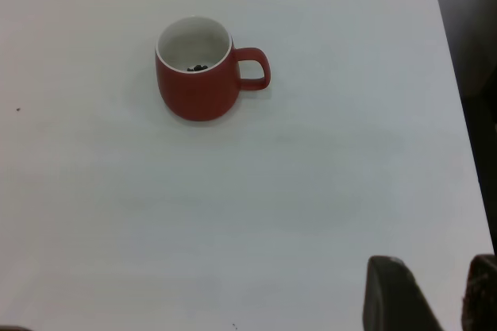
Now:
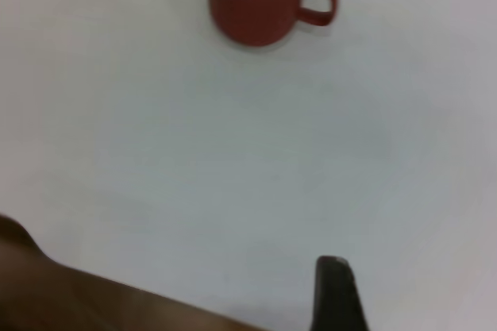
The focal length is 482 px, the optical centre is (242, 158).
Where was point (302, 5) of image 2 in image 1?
[240, 76]
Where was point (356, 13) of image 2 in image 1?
[288, 74]
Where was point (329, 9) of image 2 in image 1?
[263, 75]
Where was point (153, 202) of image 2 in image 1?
[150, 275]
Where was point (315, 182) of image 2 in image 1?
[294, 218]
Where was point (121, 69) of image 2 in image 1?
[97, 168]
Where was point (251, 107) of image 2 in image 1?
[219, 170]
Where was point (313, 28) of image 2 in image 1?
[255, 93]
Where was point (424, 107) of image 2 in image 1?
[369, 132]
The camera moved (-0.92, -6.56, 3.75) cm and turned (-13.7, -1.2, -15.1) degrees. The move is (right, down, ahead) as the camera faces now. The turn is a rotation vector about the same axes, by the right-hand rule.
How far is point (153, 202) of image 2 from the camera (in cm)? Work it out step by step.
Match in image 1: (150, 275)
Lens distortion: small
With the camera's turn undone = (150, 275) rotated by (13.7, 1.2, 15.1) degrees = (151, 133)
Parallax in y = 133 − 202 = -69 px
Pixels from centre = 133 − 158 = -25 px
Depth = (focal length × move down − pixels from centre × move ahead) ÷ parallax = (482 × (-6.56) − (-25) × 3.75) ÷ (-69) = (-3161.92 − (-93.75)) ÷ (-69) = -3068.17 ÷ (-69) = 44.5 cm
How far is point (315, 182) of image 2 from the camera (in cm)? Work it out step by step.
Match in image 1: (294, 218)
Lens distortion: small
With the camera's turn undone = (294, 218) rotated by (13.7, 1.2, 15.1) degrees = (302, 116)
Parallax in y = 116 − 182 = -66 px
Pixels from centre = 116 − 158 = -42 px
Depth = (focal length × move down − pixels from centre × move ahead) ÷ parallax = (482 × (-6.56) − (-42) × 3.75) ÷ (-66) = (-3161.92 − (-157.5)) ÷ (-66) = -3004.42 ÷ (-66) = 45.5 cm
